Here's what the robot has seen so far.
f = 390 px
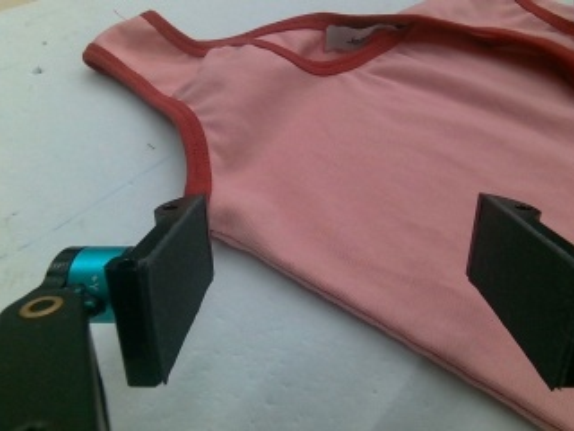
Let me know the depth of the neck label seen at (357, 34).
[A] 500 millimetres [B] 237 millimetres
[B]
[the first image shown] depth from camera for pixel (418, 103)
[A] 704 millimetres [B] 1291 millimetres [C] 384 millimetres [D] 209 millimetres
[D]
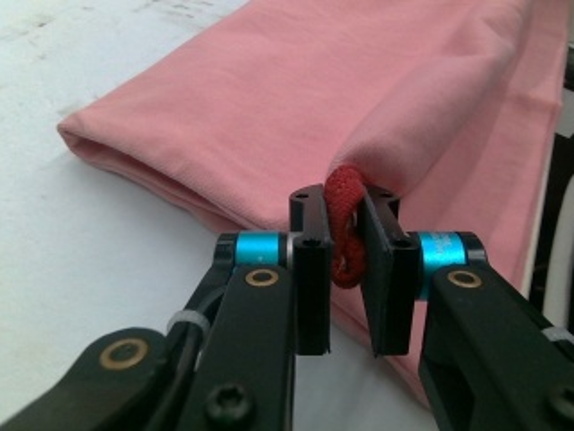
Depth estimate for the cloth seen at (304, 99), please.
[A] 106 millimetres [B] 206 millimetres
[B]
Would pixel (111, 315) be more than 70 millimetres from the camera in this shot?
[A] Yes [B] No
[A]
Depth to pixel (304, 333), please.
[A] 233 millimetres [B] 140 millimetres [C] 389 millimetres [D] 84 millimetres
[D]
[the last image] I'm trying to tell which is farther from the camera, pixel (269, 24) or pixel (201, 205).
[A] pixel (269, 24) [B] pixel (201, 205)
[A]
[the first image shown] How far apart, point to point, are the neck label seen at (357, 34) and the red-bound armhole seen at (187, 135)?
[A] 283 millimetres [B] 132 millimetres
[B]
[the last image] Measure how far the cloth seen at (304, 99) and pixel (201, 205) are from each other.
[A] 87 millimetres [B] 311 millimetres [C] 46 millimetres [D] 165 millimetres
[A]
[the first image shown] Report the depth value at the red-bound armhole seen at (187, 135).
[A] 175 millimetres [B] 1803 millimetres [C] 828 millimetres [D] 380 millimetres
[A]
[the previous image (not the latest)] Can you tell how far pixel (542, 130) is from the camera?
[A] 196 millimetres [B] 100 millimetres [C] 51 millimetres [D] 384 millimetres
[A]
